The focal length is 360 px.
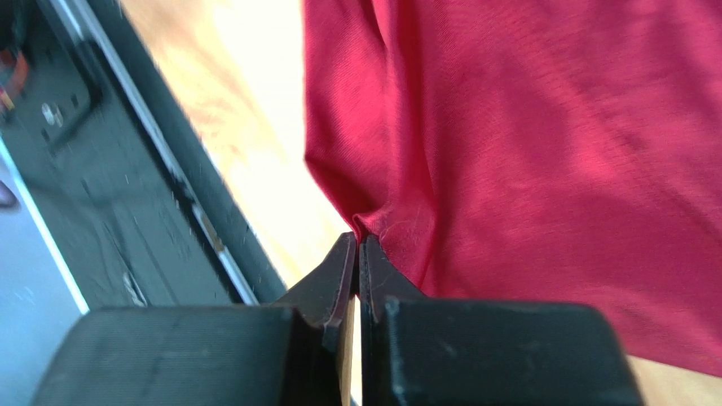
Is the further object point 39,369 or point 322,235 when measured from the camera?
point 39,369

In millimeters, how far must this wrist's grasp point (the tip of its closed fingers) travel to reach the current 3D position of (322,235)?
62

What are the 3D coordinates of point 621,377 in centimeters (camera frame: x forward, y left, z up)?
(3.0, -2.2, -1.5)

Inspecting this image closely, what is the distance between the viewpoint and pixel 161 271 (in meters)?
0.247

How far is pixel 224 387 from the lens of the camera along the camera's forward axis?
30 millimetres

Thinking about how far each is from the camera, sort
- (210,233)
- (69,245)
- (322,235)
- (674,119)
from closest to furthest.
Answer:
(674,119) < (322,235) < (210,233) < (69,245)

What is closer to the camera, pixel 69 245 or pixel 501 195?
pixel 501 195

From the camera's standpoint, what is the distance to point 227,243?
25.3cm

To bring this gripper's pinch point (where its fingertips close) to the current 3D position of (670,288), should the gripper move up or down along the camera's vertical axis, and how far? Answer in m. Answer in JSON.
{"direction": "down", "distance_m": 0.019}

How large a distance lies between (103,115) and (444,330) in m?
0.299

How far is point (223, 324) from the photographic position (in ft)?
0.109

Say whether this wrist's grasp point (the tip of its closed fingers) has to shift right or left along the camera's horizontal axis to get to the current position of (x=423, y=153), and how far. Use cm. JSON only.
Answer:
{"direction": "right", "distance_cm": 3.3}

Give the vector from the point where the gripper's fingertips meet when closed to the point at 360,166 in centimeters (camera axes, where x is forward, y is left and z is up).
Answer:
(4.2, -0.3, 3.6)

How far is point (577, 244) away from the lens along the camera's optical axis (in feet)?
0.533

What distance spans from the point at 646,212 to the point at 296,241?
0.561 ft

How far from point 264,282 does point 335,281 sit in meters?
0.162

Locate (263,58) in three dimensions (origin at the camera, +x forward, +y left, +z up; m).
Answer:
(0.212, 0.055, 0.084)

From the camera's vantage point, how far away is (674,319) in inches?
5.90

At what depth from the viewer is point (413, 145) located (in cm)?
17.5

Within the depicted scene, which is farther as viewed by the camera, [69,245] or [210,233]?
[69,245]

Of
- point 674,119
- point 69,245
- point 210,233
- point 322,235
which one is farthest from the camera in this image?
point 69,245

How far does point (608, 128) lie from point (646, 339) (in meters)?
0.093

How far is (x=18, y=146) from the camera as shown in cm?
28.2

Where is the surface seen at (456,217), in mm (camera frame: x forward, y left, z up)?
(176, -48, -8)

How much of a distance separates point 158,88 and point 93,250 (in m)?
0.130

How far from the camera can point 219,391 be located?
3.0 cm

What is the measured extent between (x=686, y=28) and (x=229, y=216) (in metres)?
0.256
